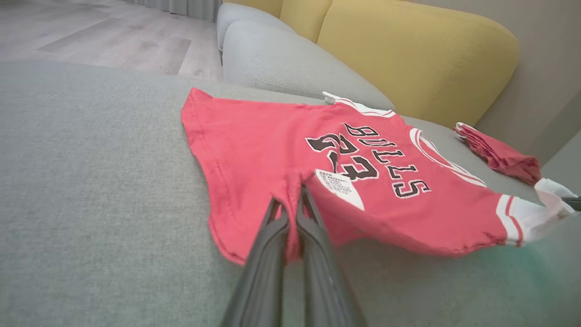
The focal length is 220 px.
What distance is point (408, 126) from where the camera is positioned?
1.439ft

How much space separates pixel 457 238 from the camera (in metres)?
0.213

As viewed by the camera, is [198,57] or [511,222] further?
[198,57]

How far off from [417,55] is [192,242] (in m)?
0.946

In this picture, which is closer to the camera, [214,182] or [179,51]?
[214,182]

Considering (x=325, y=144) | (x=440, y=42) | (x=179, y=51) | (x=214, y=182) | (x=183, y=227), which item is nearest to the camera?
(x=183, y=227)

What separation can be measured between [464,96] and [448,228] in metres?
0.741

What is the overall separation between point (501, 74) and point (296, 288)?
99.7 cm

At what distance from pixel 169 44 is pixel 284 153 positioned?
2003 millimetres

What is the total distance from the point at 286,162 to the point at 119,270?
0.159 m

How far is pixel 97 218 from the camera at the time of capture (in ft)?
0.496

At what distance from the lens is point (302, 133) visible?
0.980 ft

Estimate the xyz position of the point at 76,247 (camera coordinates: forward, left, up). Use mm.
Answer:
(135, 135, -47)

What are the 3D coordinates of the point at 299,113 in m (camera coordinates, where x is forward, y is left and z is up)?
(0.345, -0.015, 0.093)

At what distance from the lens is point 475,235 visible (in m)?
0.218

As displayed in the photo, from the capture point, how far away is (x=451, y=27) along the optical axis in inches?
26.91

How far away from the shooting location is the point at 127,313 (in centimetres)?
12.2

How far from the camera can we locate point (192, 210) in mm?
176

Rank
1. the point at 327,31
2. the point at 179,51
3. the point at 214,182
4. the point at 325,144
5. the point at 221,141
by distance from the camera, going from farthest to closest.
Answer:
the point at 179,51 > the point at 327,31 > the point at 325,144 > the point at 221,141 > the point at 214,182

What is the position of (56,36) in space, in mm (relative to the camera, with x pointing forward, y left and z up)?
(1279, 1456, 854)

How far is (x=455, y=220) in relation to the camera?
0.245 m
